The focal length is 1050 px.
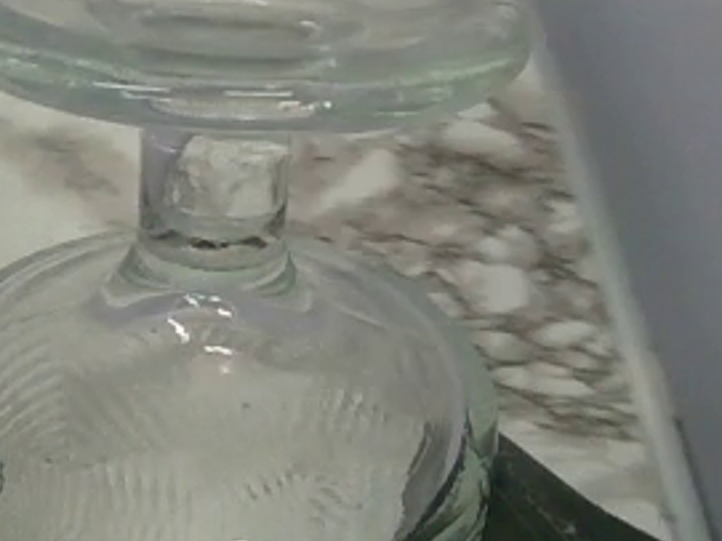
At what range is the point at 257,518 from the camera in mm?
101

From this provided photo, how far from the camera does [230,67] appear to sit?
0.09 meters

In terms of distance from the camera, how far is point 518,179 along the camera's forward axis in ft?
1.51

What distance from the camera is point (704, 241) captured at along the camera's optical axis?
44.9 cm

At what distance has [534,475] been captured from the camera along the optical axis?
0.12m

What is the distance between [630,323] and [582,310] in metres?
0.03

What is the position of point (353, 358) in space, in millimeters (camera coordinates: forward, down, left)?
(110, 9, 1)

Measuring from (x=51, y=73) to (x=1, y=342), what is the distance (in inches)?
1.33

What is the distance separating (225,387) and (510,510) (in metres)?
0.03

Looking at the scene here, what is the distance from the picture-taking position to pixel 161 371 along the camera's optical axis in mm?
107

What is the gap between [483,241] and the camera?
0.45 metres

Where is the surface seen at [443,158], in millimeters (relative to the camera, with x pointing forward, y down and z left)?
(457, -48, -34)

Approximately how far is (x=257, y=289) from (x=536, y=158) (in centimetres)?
37.0

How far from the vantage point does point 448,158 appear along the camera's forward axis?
458 millimetres

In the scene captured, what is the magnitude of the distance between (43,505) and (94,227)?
0.33m

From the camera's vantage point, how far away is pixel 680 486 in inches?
17.22

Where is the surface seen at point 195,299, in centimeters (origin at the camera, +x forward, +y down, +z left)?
(11.0, 0.3, 1.8)
